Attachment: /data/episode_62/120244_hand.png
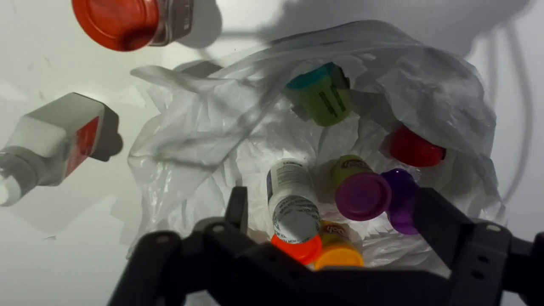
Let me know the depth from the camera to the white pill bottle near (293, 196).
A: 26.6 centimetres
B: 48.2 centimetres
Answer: A
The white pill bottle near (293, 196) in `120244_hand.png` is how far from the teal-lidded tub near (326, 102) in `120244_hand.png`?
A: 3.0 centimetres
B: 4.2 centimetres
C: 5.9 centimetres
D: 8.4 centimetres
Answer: D
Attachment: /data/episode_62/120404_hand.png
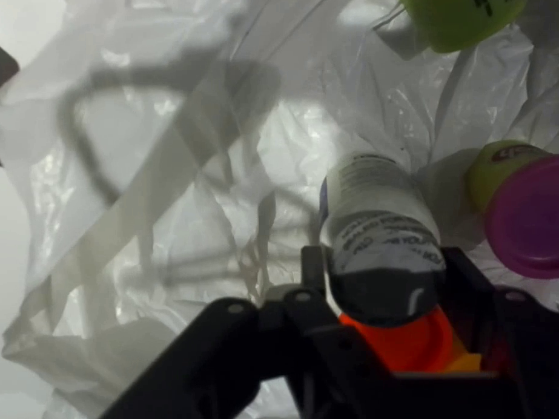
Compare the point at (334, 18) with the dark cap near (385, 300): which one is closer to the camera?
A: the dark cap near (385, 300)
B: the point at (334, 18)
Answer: A
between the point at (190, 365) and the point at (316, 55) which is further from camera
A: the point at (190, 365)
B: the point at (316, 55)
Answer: B
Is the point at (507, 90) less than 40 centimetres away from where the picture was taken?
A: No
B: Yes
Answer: B
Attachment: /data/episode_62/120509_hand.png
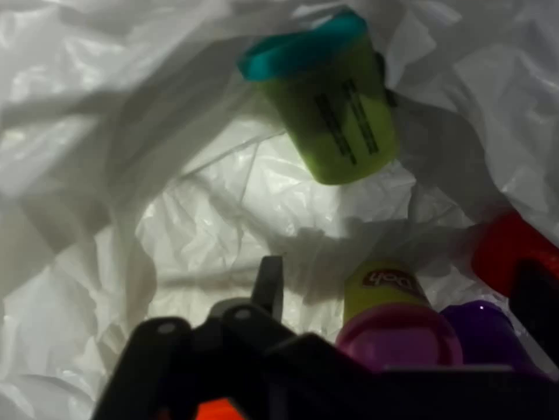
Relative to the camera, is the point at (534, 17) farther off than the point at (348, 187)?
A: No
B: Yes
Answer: A
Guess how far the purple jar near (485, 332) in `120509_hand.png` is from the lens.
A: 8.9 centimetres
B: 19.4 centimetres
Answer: B
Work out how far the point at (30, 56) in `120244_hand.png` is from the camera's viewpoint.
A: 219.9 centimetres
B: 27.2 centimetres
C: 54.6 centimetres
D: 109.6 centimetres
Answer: B
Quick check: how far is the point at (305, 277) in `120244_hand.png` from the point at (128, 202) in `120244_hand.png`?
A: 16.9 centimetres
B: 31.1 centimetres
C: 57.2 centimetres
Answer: B
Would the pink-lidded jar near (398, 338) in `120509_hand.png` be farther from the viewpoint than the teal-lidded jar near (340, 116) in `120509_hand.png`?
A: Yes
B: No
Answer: A
